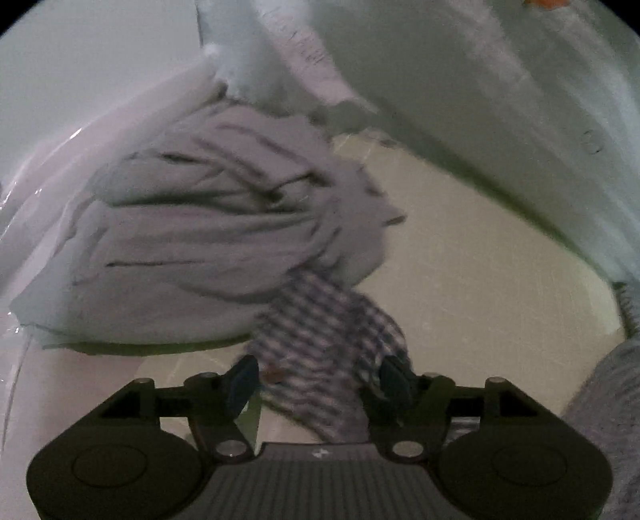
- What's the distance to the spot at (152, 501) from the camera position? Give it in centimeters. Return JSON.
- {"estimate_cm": 3.8}
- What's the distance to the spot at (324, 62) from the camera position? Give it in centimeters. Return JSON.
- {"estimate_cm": 32.3}
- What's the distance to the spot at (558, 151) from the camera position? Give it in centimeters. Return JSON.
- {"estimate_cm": 25.5}
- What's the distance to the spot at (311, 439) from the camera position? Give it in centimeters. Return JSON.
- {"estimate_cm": 16.2}
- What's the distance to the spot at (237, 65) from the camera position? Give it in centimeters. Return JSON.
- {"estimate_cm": 35.7}
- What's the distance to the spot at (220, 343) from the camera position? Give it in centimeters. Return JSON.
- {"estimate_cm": 19.2}
